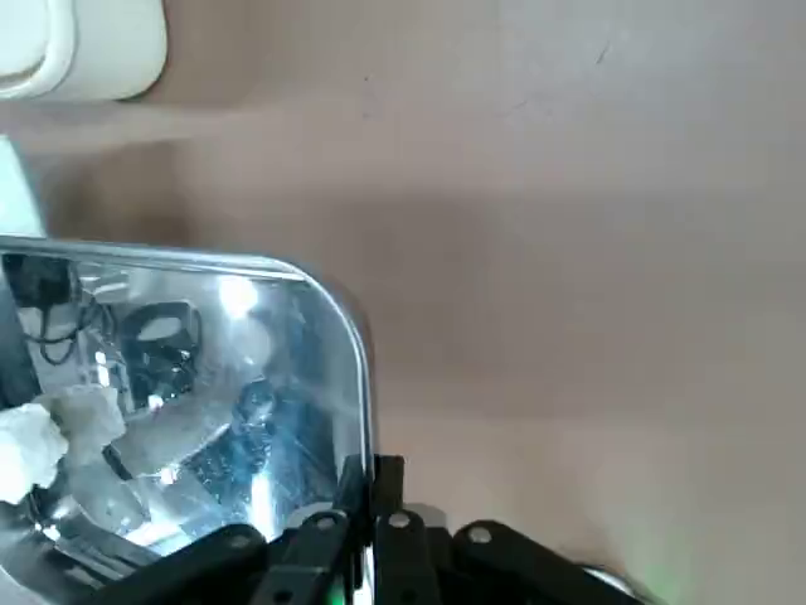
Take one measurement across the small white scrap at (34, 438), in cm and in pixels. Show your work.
Actual size ~ 3.3 cm
Edge pixels: (34, 403), (34, 485)
Size in pixels = 485 - 403 = 82 px
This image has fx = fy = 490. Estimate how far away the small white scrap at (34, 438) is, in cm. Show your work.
Depth = focal length * actual size / size in pixels = 490 * 3.3 / 82 = 19.7 cm
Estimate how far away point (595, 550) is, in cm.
56.9
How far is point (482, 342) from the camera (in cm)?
48.4
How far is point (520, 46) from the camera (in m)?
0.390
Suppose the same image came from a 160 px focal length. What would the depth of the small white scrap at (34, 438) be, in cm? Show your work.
Depth = focal length * actual size / size in pixels = 160 * 3.3 / 82 = 6.4 cm
